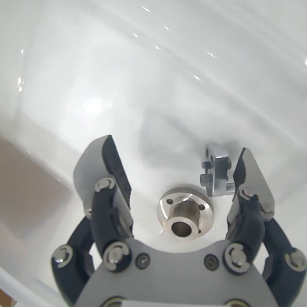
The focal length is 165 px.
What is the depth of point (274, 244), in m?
0.074
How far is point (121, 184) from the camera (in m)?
0.097
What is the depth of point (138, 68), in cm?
12.5
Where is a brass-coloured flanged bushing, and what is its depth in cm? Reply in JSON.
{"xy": [185, 214], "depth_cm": 14.4}
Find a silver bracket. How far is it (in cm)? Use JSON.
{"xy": [214, 173], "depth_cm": 11.7}
